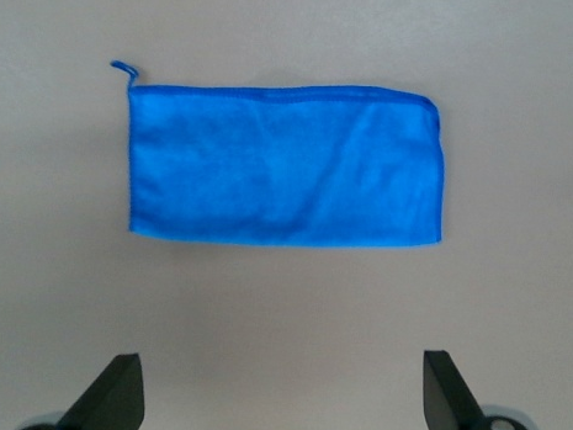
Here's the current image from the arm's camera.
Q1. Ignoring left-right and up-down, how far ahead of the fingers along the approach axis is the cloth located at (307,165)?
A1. 28.8 centimeters

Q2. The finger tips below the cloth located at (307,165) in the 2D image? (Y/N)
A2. Y

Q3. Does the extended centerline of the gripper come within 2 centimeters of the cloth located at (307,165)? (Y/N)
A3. N

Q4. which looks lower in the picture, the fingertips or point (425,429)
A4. point (425,429)

